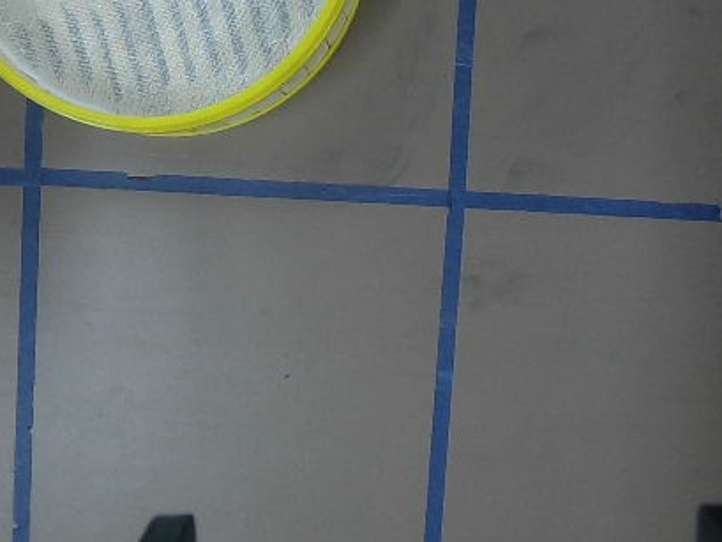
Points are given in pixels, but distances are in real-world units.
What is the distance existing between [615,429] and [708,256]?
0.378 ft

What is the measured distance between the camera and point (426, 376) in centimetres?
48.5

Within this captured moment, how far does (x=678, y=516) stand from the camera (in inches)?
19.46

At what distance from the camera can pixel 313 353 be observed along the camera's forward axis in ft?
1.590

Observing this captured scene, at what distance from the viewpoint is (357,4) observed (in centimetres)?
45.6

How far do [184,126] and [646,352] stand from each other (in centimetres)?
29.2

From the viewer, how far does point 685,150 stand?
18.34 inches

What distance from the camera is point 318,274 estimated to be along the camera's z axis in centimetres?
47.8

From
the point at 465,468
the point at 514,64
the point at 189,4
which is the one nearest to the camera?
the point at 189,4

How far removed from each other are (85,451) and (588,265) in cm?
31.5

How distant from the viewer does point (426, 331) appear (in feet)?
1.581

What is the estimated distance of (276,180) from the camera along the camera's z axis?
471mm

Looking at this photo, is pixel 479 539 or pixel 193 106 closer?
pixel 193 106

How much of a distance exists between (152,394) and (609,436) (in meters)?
0.270

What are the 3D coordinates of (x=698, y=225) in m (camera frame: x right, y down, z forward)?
(0.196, -0.027, 0.471)

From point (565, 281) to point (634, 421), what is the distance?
9.3 cm

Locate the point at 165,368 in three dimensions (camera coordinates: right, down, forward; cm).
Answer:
(-11.4, 5.6, 48.7)

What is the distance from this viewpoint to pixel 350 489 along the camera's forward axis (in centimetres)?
49.5

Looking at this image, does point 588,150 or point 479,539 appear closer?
point 588,150

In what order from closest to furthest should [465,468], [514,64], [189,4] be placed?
1. [189,4]
2. [514,64]
3. [465,468]

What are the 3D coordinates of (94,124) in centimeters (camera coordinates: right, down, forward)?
(-13.2, -7.2, 40.5)

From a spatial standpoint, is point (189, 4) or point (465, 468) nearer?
point (189, 4)

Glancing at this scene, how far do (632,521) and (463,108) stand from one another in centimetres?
26.5
